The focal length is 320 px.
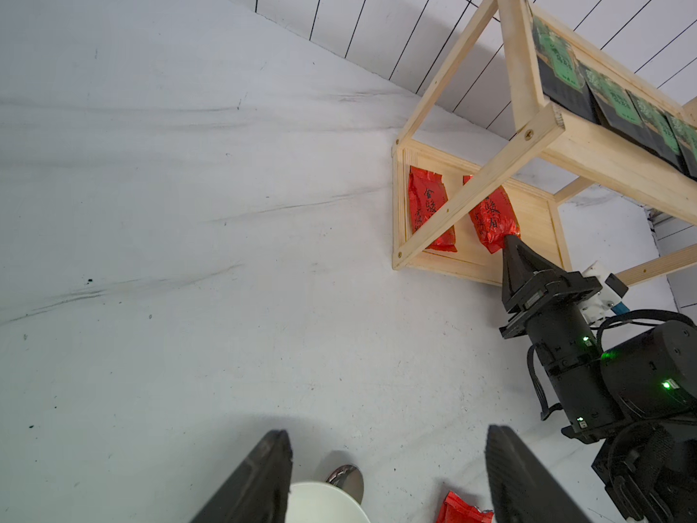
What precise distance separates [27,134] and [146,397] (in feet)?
0.754

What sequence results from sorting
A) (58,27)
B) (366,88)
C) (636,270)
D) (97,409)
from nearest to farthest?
(97,409), (58,27), (636,270), (366,88)

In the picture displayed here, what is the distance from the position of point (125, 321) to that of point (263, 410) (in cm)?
12.7

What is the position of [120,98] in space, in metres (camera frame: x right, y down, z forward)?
(-0.219, -0.149, 0.337)

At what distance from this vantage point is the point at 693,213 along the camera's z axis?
257 millimetres

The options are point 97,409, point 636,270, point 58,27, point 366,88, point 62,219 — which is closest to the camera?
point 97,409

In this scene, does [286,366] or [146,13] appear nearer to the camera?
[286,366]

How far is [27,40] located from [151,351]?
0.973 feet

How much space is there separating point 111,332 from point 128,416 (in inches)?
2.37

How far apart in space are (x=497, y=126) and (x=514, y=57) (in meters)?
0.373

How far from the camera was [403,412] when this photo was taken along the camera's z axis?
324mm

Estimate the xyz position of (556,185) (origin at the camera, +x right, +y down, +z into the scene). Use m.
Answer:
(0.401, -0.137, 0.585)

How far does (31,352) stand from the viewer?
24.8 centimetres

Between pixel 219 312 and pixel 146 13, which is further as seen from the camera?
pixel 146 13

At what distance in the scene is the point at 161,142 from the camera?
33.6cm

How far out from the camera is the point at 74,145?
30.7cm

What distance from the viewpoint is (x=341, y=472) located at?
27.1 centimetres

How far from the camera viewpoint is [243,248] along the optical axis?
326mm

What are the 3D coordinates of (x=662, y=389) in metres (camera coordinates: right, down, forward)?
(0.218, 0.083, 0.206)

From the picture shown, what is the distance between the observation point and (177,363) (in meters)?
0.274

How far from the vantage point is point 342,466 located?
27.7 cm

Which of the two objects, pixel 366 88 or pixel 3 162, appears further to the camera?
pixel 366 88

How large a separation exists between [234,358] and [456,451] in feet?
0.780
